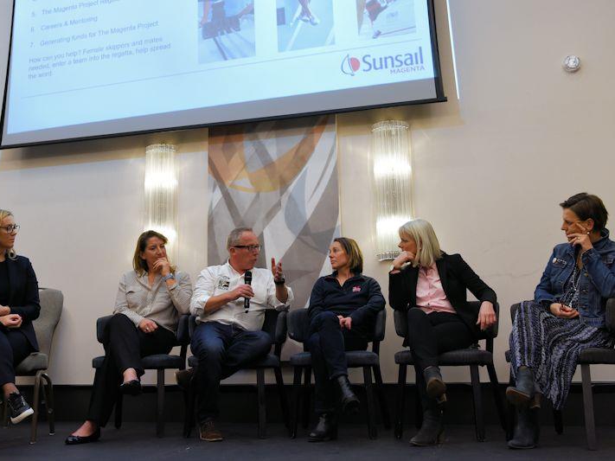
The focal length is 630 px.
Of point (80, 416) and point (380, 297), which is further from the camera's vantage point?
point (80, 416)

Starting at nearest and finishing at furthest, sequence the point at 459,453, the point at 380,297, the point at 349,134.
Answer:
1. the point at 459,453
2. the point at 380,297
3. the point at 349,134

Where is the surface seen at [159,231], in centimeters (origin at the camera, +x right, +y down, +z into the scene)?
(-97, 1, 413)

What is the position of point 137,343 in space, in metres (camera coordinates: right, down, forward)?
(-0.86, 0.57, 3.19)

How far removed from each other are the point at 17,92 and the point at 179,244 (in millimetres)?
1735

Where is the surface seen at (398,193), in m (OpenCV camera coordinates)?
(0.54, -0.22, 3.79)

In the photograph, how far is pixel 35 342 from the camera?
330 cm

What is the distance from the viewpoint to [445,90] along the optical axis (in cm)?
388

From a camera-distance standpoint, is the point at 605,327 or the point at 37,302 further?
the point at 37,302

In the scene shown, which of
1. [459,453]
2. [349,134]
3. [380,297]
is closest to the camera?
[459,453]

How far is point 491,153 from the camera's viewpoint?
148 inches

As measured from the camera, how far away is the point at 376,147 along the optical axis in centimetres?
388

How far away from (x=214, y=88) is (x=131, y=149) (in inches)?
29.1

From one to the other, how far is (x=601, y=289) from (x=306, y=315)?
1.45 metres

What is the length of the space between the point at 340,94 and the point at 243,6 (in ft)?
3.18

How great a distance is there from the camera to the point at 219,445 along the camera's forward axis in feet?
9.43

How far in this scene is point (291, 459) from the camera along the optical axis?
8.17 feet

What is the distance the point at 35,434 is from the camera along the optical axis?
3.12 m

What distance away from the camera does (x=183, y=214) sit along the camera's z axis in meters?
4.20

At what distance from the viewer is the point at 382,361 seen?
370 centimetres

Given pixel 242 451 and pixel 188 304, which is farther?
pixel 188 304

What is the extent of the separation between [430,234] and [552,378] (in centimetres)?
93

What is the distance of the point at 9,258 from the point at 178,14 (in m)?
2.05
